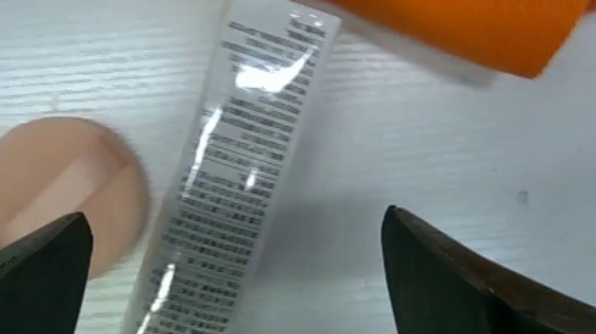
- Please tell me the depth of the box at pixel (216, 236) as seen from the camera.
(A) 0.181 m
(B) 0.056 m
(C) 0.100 m
- A
